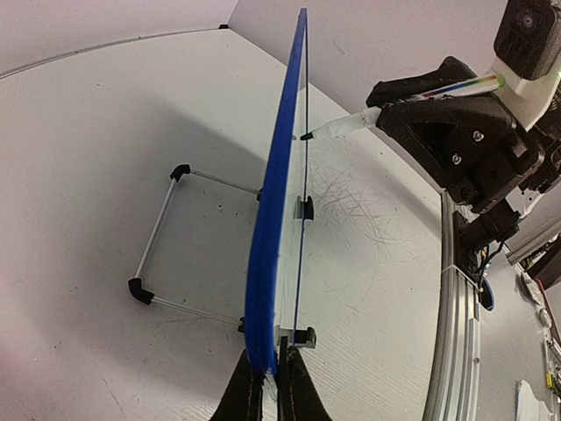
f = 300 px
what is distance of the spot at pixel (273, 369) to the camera Looks like 7.0 centimeters.
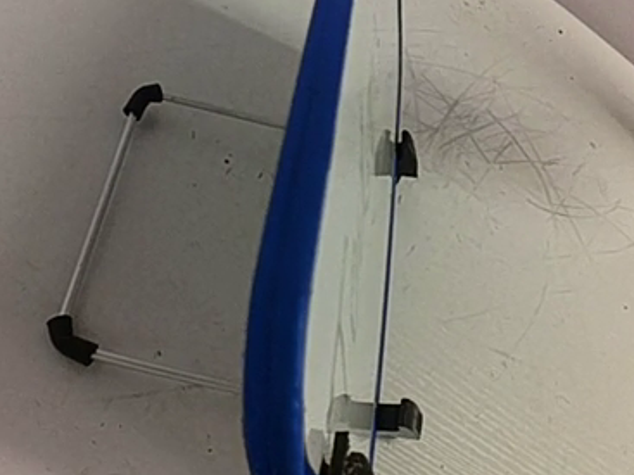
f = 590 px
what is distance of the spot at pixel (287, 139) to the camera Looks like 7.2 centimeters.
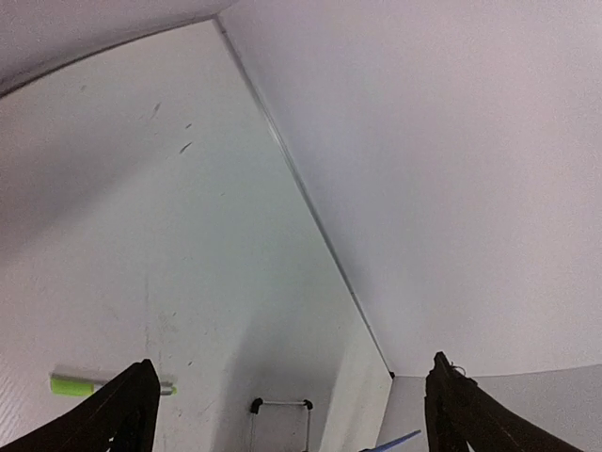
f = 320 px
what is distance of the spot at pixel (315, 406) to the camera Looks like 54.1 centimeters.
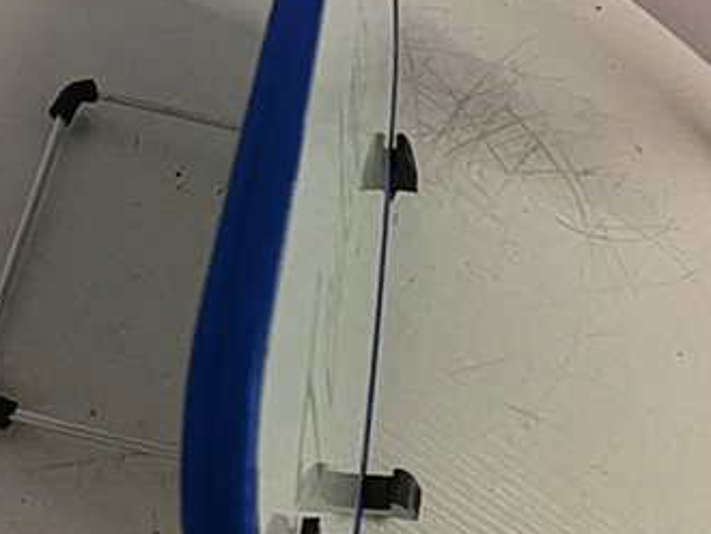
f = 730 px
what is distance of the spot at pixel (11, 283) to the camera Looks like 26.1 centimeters.
